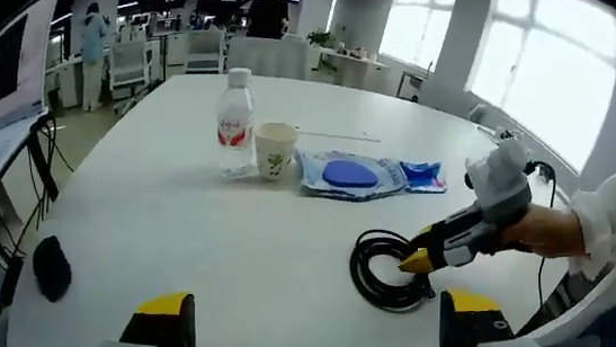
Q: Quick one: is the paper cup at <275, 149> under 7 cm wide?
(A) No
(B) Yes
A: B
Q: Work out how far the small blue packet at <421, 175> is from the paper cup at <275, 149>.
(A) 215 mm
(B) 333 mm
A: B
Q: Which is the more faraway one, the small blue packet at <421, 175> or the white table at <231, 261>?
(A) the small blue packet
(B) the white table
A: A
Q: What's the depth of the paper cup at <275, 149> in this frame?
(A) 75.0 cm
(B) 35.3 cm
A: B
